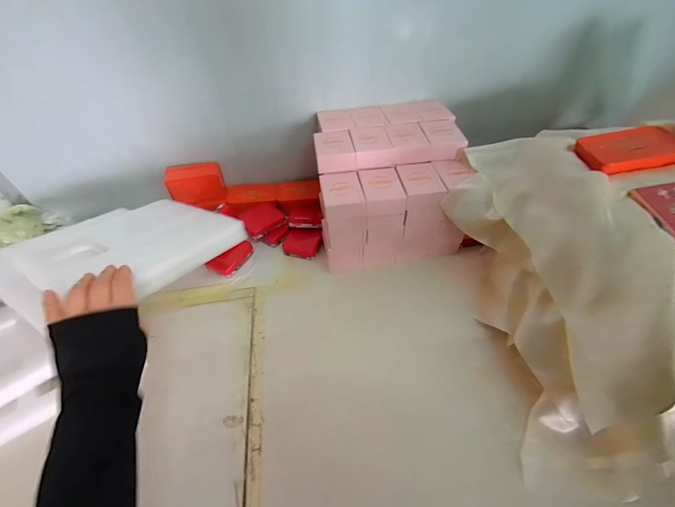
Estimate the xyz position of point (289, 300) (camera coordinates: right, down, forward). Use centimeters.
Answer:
(-8.8, 8.6, 54.6)

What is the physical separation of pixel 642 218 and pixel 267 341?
52.3 centimetres

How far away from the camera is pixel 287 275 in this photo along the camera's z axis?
0.592m

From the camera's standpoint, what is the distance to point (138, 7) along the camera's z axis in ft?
1.807

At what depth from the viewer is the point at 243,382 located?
459mm

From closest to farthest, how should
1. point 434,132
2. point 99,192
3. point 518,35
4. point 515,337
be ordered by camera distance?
point 515,337
point 434,132
point 518,35
point 99,192

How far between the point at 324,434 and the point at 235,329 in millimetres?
225

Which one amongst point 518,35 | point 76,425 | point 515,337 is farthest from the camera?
point 518,35

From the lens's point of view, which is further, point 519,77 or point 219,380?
point 519,77

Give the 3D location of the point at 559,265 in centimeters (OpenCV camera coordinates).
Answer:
(29.7, 1.5, 40.1)

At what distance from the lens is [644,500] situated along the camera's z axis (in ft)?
1.133

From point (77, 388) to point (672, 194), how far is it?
0.685 metres

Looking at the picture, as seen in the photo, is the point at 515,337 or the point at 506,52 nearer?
the point at 515,337

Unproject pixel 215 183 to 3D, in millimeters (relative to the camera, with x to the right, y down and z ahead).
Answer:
(-264, -151, 649)

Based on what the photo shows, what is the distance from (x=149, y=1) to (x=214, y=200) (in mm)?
369

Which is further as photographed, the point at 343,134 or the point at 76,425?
the point at 343,134

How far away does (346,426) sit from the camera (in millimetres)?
415

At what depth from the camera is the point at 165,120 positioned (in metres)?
0.656

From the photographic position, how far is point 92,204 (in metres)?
0.712

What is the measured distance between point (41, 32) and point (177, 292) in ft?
1.703

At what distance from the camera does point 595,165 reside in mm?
402

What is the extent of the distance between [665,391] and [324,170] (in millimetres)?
507

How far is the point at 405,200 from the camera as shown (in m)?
0.487
